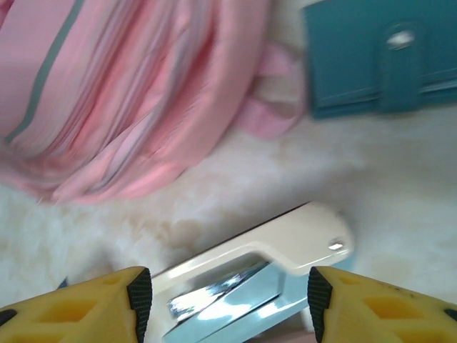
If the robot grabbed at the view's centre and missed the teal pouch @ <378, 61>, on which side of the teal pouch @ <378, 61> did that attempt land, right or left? left
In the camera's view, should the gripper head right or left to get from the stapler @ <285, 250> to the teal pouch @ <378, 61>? right
